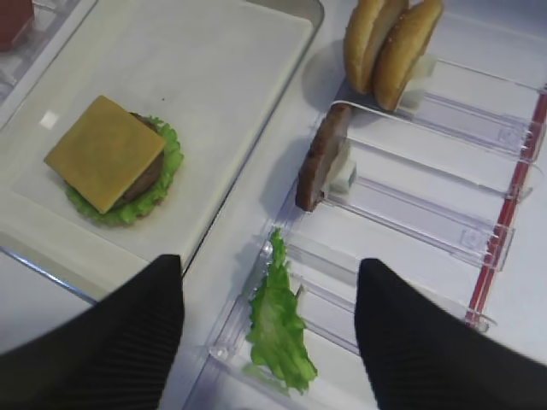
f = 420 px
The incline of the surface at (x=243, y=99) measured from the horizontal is 1°.
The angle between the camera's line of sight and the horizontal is 69°.
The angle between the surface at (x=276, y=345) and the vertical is 27°.
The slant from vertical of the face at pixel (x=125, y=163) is 90°.
